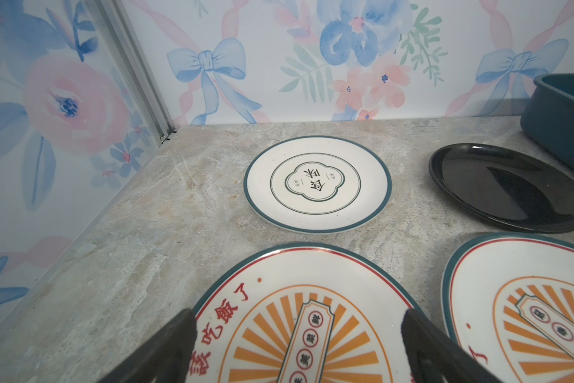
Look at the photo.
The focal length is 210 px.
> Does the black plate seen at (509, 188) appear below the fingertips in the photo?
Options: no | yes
no
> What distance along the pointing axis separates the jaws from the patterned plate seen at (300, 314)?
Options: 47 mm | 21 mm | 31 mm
47 mm
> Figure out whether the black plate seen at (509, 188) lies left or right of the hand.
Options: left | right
right
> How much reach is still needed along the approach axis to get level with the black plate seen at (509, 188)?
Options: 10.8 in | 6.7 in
6.7 in
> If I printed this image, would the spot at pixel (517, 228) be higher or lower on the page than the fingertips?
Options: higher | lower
higher
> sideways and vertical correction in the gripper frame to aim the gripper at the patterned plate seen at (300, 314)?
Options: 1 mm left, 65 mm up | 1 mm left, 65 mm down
1 mm left, 65 mm down
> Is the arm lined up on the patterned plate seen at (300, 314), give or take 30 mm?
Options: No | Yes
No
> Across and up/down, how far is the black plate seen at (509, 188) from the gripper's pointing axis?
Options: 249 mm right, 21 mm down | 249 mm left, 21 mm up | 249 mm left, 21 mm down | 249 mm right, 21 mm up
249 mm right, 21 mm down
